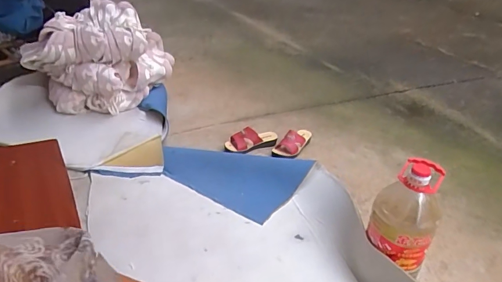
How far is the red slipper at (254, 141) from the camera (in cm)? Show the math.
Opposite edges: (224, 146), (276, 133)
Actual size across the line of sight ≈ 21.3 cm
Apparent size = √((276 - 224)² + (146 - 133)²) = 54 px
Focal length ≈ 380 px
Depth = focal length × actual size / apparent size = 380 × 21.3 / 54 = 149.9 cm
